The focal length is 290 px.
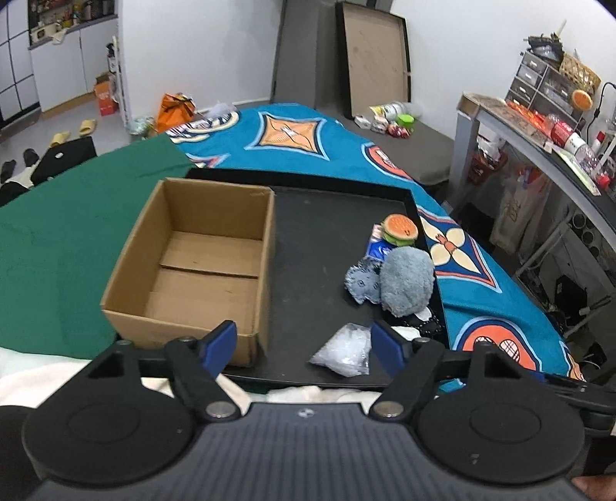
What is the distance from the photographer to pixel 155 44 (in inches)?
40.48

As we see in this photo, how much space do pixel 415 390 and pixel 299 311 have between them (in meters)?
0.312

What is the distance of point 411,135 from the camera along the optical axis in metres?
0.868

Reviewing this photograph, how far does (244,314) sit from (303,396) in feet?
0.428

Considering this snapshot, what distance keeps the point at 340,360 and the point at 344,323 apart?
0.076m

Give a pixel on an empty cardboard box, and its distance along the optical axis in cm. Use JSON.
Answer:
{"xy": [200, 266], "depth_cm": 37.6}

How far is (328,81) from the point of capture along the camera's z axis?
0.800 meters

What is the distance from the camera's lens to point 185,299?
34.6cm

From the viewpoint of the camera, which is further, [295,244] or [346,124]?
[346,124]

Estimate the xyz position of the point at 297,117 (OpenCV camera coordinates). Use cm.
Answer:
(-2.0, -38.1, 72.1)

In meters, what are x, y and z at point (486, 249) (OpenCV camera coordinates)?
(0.602, -0.026, 0.812)

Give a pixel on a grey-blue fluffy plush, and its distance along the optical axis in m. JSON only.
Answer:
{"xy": [406, 285], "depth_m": 0.344}

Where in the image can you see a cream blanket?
[58,378]

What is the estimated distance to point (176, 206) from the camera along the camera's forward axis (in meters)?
0.374

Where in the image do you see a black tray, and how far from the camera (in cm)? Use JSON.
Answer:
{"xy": [320, 247], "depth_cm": 44.6}

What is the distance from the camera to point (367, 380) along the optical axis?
1.052ft

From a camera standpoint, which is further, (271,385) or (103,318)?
(103,318)

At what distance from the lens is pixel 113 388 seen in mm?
58

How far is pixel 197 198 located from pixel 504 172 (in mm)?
857

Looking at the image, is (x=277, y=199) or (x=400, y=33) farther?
(x=400, y=33)

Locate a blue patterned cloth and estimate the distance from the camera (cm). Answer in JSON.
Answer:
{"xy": [308, 143], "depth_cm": 64.5}

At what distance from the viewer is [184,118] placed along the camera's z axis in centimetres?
127.5

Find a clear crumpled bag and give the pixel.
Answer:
(345, 351)
